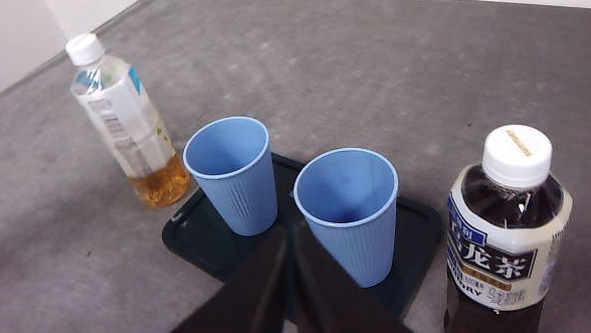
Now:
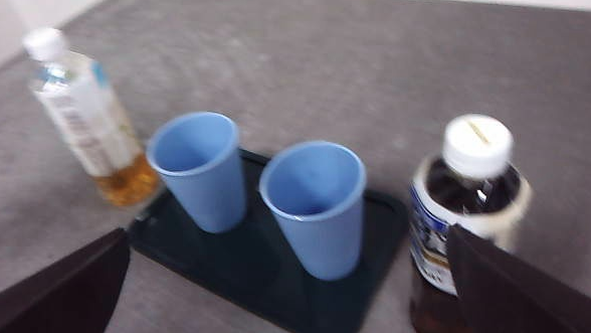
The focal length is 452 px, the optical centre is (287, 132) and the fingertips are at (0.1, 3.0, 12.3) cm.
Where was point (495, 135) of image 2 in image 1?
[535, 145]
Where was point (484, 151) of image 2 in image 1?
[525, 161]
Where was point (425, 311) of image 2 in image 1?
[460, 323]
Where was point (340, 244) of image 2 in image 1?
[373, 252]
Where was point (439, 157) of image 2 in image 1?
[479, 167]
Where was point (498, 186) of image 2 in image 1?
[538, 198]
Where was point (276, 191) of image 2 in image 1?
[310, 197]
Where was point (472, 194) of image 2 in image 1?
[513, 206]
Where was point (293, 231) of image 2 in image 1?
[327, 238]
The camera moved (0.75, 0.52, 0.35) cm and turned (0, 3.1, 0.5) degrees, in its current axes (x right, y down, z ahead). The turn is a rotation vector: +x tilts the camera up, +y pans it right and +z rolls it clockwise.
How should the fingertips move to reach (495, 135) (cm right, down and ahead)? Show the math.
In image 1: (535, 145)
Lens distortion: small
Without the rotation = (535, 145) rotated by (0, -3.1, -0.5) degrees = (504, 143)
Disparity in x = 504 - 495 = 9 px, too small to triangulate
Estimated depth ≈ 24.3 cm
Right of the camera = (x - centre x) × depth / focal length = (495 - 287) × 24.3 / 452 = 11.2 cm
Down from the camera = (y - centre y) × depth / focal length = (135 - 132) × 24.3 / 452 = 0.2 cm
From the fingertips = (right, down, depth) - fingertips = (11.2, 0.2, 24.3) - (0.1, 3.0, 12.3) = (11.1, -2.8, 12.0) cm
Between the fingers? no
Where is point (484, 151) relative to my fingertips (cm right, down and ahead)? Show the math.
In image 1: (525, 161)
Lens distortion: small
Without the rotation = (525, 161) rotated by (0, -3.1, -0.5) degrees = (495, 158)
Disparity in x = 495 - 484 = 11 px
Pixels from centre = 495 - 287 = 208 px
Depth = (focal length × move right - pixels from centre × move ahead) / disparity = (452 × 0.75 - 208 × 0.35) / 11 = (339 - 72.8) / 11 = 266.2 / 11 = 24.2 cm
Right of the camera = (x - centre x) × depth / focal length = (484 - 287) × 24.2 / 452 = 10.5 cm
Down from the camera = (y - centre y) × depth / focal length = (151 - 132) × 24.2 / 452 = 1.0 cm
From the fingertips = (right, down, depth) - fingertips = (10.5, 1.0, 24.2) - (0.1, 3.0, 12.3) = (10.4, -2.0, 11.9) cm
Between the fingers? no
